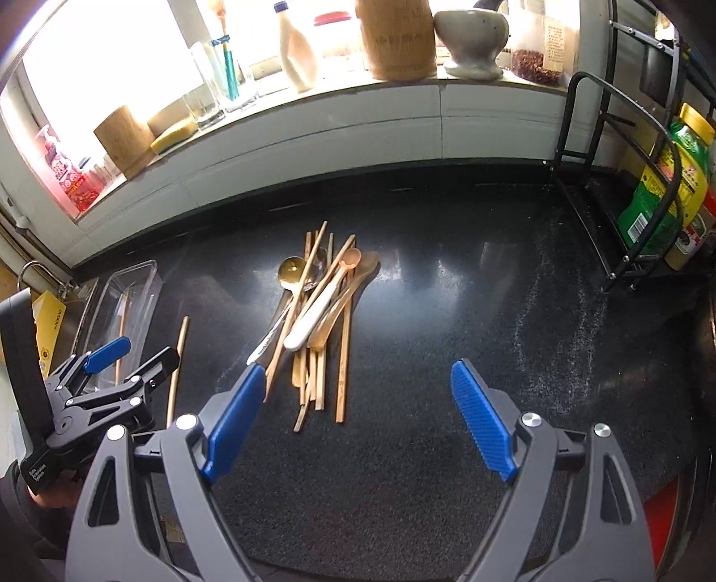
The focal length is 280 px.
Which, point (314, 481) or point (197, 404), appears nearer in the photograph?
point (314, 481)

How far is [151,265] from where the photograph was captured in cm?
39.5

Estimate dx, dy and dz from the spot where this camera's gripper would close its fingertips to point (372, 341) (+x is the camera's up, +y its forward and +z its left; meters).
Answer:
(-0.015, 0.167, -0.014)

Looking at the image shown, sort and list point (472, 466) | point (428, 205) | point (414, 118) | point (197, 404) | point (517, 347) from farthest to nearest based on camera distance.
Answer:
point (428, 205), point (414, 118), point (197, 404), point (517, 347), point (472, 466)

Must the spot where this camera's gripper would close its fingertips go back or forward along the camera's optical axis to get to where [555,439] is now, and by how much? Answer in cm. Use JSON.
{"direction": "back", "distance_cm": 7.1}

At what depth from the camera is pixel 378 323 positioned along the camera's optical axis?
0.307m

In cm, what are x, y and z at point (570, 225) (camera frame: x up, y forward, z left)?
(10.6, 32.2, -32.6)

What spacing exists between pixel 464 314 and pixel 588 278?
197mm

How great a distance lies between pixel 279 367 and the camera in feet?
0.972

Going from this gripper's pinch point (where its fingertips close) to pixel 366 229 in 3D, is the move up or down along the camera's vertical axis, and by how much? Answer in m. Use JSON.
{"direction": "up", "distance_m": 0.127}

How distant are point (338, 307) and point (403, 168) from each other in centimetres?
23.7

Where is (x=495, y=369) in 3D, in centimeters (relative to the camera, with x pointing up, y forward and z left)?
(-7.8, 25.3, -14.1)

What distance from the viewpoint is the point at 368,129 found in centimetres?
34.3

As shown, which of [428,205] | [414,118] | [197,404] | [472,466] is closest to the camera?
[472,466]

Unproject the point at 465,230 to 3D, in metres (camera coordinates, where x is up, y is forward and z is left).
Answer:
(0.087, 0.351, -0.145)

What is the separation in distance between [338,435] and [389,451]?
0.174 ft

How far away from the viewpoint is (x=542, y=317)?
0.879 ft

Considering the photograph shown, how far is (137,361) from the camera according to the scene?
13.47 inches

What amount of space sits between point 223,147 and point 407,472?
0.497 meters

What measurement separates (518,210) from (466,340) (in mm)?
232

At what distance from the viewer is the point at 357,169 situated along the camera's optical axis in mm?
398

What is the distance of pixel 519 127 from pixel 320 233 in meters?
0.349

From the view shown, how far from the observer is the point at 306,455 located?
0.244 m

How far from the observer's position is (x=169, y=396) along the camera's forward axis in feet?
0.984

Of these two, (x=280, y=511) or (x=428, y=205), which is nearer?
(x=280, y=511)

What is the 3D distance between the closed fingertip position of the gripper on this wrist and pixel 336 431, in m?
0.162

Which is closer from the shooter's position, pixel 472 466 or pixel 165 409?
pixel 472 466
